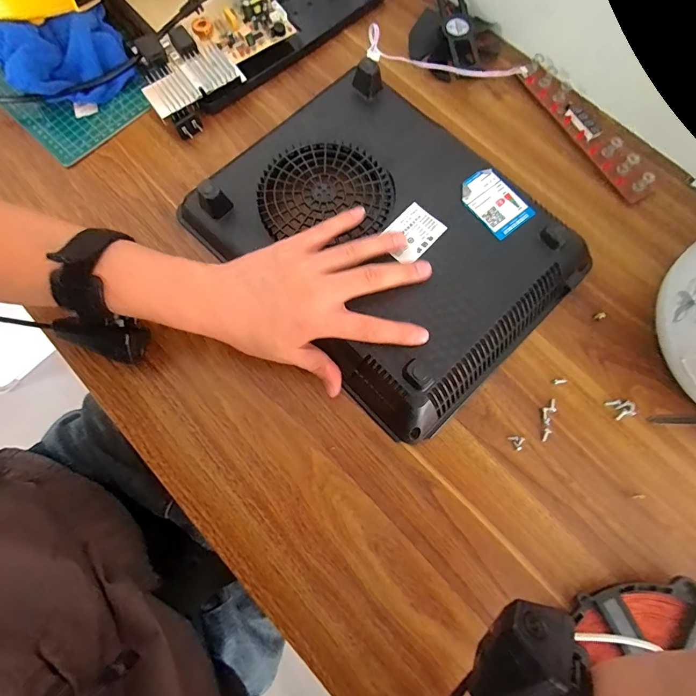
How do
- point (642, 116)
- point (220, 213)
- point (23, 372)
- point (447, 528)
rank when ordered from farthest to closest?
point (23, 372) → point (642, 116) → point (220, 213) → point (447, 528)

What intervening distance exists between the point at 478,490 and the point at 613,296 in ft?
0.781

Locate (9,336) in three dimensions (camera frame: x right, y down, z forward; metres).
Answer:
(-0.870, -0.030, 1.005)

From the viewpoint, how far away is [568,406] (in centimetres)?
35.7

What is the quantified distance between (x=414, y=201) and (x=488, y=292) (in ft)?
0.355

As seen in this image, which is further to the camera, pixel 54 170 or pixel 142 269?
pixel 54 170

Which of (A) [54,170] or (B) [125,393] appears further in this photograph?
(A) [54,170]

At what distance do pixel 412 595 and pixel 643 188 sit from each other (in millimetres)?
460

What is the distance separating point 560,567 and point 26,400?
134.5cm

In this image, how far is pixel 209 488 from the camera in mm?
335

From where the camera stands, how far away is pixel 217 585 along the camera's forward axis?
382mm

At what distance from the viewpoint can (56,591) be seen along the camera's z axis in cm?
23.2

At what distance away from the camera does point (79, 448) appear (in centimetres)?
42.7

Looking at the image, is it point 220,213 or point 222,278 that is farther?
point 220,213

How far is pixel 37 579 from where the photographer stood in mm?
226

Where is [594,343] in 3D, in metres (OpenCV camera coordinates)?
(0.238, -0.004, 0.377)

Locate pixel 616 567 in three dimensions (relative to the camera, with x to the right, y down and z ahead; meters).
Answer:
(0.222, 0.181, 0.323)

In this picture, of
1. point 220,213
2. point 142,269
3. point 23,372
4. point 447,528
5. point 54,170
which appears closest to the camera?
point 142,269

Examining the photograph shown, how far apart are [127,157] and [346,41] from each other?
0.974 feet

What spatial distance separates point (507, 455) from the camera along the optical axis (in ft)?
1.132

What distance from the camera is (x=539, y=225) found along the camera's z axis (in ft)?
1.171

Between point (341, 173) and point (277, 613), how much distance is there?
1.263 ft

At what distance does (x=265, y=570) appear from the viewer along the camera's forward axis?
318mm
